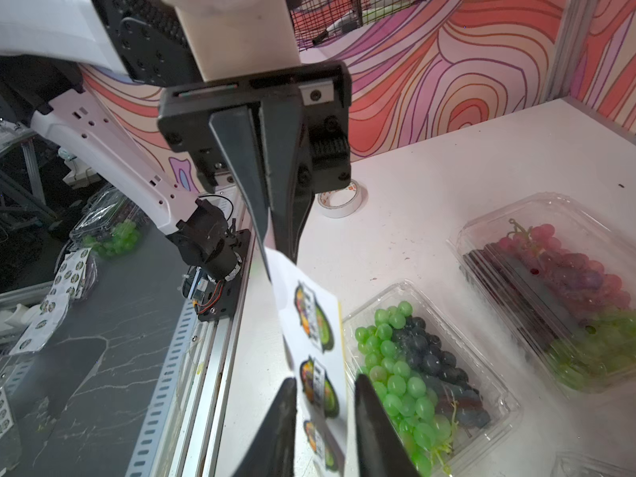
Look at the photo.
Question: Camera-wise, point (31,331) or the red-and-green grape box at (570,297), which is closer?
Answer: The red-and-green grape box at (570,297).

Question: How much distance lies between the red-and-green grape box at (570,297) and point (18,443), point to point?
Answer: 32.3 inches.

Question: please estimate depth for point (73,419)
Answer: 17.7 inches.

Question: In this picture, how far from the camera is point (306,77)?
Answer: 5.9 inches.

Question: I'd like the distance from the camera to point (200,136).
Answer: 5.7 inches.

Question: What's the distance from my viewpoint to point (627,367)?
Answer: 9.4 inches.

